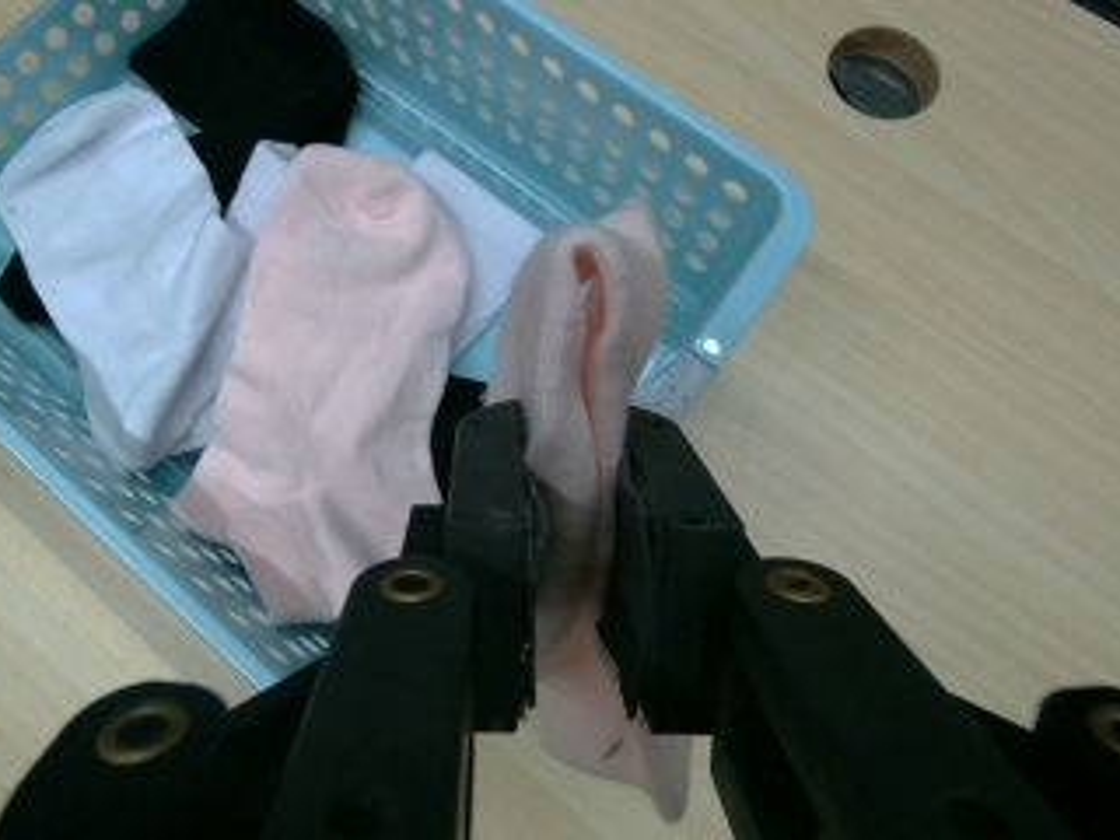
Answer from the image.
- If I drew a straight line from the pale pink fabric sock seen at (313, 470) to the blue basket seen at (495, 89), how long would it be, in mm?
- 160 mm
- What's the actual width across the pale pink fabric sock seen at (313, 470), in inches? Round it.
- 3 in
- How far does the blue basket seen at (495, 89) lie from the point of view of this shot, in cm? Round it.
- 29 cm
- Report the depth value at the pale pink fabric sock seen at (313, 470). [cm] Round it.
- 26 cm
